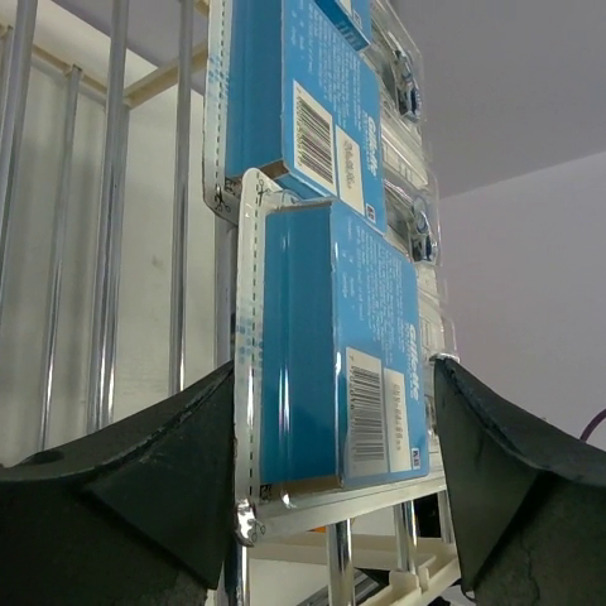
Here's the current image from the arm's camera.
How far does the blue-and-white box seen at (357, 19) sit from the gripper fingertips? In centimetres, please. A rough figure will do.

16

